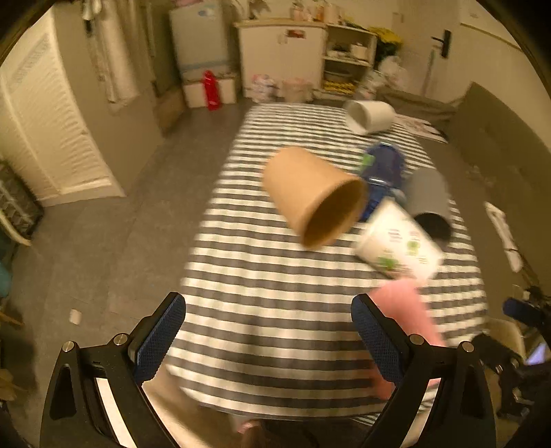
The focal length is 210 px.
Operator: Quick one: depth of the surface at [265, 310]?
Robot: 192 mm
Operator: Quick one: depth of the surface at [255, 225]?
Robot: 248 mm
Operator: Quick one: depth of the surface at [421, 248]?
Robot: 157 mm
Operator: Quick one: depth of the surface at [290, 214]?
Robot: 192 mm
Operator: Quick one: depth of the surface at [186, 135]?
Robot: 1366 mm
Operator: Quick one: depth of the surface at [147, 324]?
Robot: 75 mm
